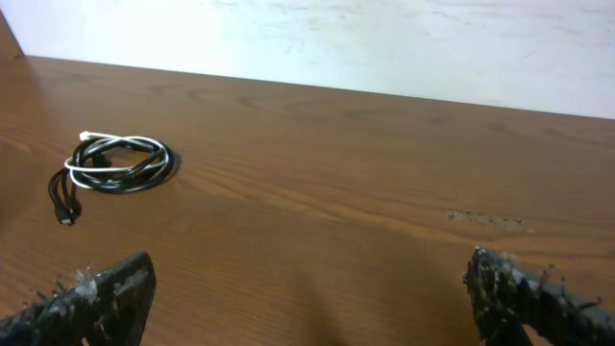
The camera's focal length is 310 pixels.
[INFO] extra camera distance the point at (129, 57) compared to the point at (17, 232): 40.3 cm
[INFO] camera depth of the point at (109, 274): 8.0 cm
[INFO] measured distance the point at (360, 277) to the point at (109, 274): 21.7 cm
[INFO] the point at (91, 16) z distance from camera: 68.5 cm
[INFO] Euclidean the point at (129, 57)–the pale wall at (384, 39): 57.6 cm
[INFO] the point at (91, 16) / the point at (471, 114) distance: 80.4 cm
